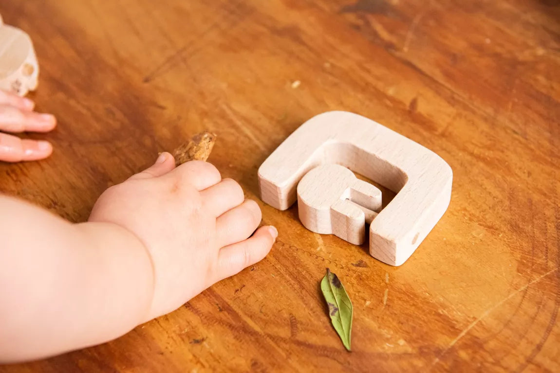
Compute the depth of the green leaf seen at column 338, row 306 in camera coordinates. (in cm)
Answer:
approx. 37.2 centimeters
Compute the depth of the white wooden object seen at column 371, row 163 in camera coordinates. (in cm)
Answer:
approx. 40.7 centimeters
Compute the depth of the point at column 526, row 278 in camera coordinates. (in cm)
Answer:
approx. 37.6 centimeters
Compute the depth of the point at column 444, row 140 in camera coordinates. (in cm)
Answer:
approx. 42.7 centimeters
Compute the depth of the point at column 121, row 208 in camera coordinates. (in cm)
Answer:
approx. 36.9 centimeters
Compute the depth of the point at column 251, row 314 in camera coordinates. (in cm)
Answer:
approx. 37.5 centimeters
